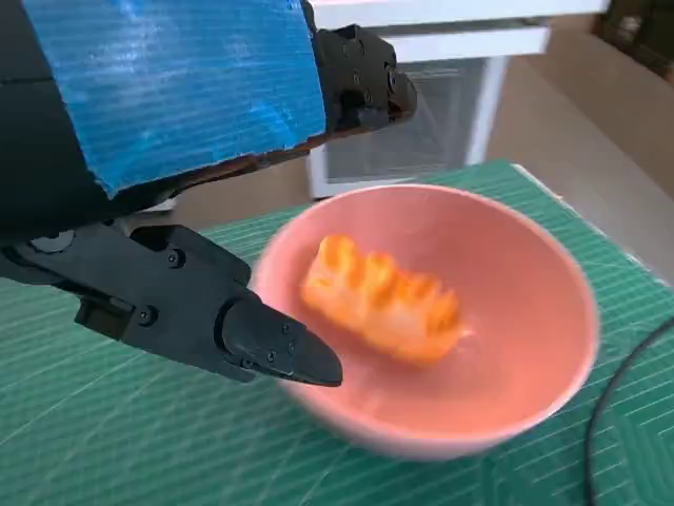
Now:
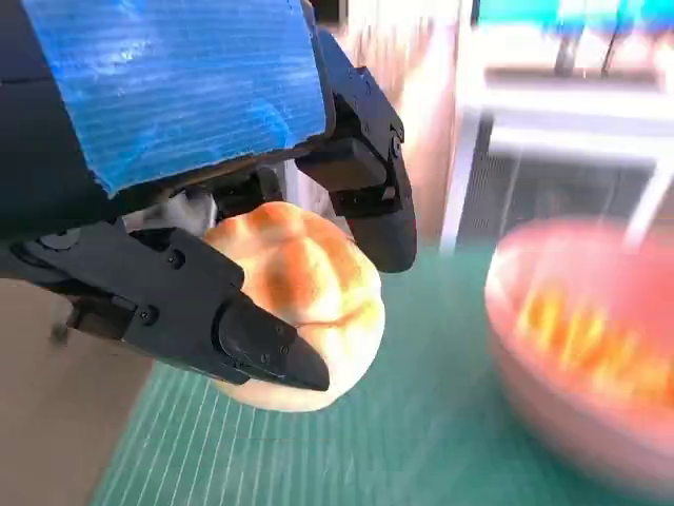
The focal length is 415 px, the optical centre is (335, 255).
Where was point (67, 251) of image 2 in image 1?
on the gripper
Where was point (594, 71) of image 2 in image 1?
out of view
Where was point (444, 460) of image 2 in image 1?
[269, 465]
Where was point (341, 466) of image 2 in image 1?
out of view
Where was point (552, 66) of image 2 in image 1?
out of view
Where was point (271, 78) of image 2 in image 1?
moved
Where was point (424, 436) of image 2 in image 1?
[248, 445]
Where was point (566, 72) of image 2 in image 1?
out of view
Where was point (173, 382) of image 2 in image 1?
out of view
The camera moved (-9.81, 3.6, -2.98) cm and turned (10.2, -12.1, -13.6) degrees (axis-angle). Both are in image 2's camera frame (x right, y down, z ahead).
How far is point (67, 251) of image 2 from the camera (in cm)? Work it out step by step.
In image 1: it moves with the camera, so can't triangulate
Depth ≈ 6.6 cm
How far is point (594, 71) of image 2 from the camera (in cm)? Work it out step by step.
In image 1: out of view, so can't triangulate
Depth ≈ 100.8 cm
